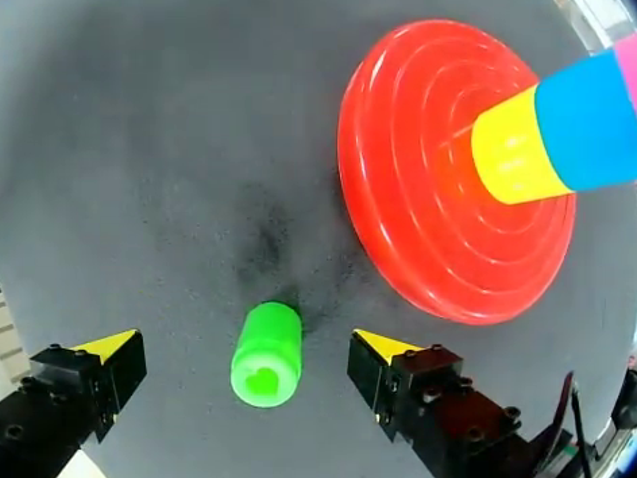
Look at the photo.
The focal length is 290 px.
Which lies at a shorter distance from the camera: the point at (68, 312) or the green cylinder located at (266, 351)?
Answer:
green cylinder located at (266, 351)
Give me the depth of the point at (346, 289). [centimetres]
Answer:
13.4
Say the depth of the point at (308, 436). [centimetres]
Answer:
13.6
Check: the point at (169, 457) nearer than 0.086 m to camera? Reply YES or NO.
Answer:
NO
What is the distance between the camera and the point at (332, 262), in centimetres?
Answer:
13.3
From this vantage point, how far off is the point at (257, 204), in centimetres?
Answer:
12.9
